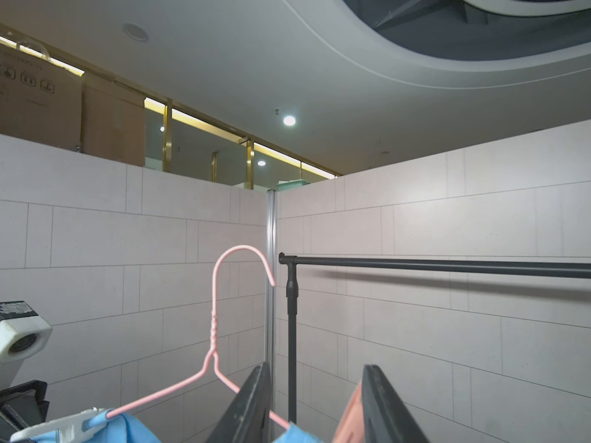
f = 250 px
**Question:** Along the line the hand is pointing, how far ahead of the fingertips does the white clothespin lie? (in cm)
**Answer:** 5.1

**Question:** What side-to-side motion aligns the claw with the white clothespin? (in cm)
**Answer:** left: 20.0

